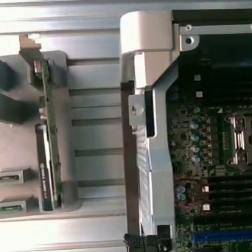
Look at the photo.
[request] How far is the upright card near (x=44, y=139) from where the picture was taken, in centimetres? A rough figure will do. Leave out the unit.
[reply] 30
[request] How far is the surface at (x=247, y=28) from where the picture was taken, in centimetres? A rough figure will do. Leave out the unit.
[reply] 22
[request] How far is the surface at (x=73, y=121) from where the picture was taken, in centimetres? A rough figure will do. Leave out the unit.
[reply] 38
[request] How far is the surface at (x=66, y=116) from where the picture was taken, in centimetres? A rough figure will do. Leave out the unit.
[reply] 38
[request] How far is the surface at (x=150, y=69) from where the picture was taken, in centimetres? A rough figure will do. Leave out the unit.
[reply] 22
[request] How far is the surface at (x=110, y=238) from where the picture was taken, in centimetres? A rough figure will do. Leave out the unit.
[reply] 37
